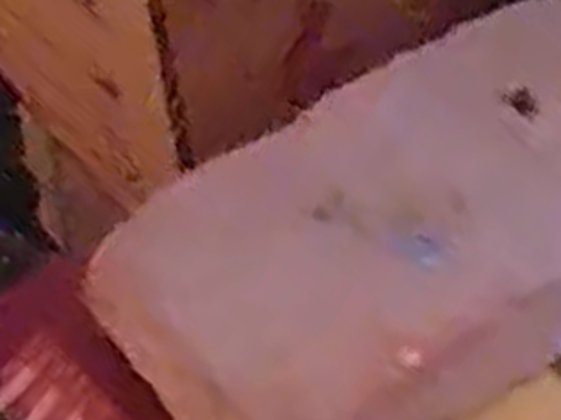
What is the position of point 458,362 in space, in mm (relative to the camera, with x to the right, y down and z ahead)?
(55, 48, 434)

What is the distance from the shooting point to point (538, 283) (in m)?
0.432

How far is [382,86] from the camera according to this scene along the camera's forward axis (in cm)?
48.7

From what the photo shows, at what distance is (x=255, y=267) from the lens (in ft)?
1.466

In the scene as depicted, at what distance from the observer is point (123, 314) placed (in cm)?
45.5

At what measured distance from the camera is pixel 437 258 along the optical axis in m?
0.446

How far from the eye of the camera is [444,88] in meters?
0.490

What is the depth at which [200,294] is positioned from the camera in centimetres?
44.3

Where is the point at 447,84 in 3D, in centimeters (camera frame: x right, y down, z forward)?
(5.9, -4.4, 49.1)

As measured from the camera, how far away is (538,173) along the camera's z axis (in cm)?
46.4

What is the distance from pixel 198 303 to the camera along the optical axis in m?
0.443

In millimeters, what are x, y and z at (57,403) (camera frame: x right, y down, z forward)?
(-77, 67, 499)
